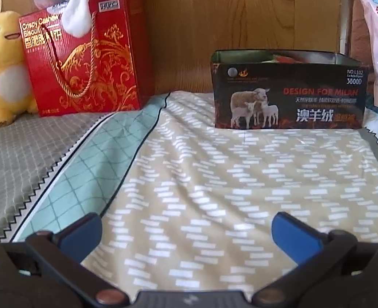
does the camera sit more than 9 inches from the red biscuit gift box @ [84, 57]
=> Yes.
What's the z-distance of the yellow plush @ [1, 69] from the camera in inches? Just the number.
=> 15.6
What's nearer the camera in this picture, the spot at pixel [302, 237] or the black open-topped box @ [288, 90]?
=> spot at pixel [302, 237]
